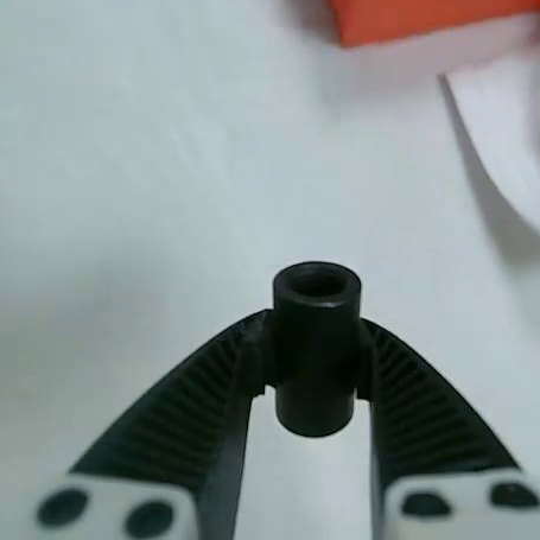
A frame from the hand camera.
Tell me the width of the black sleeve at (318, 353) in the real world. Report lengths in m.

Just about 0.021 m.

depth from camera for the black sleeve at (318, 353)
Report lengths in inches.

Estimated at 4.8 in.

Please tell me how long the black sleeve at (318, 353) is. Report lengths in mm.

44 mm, roughly.

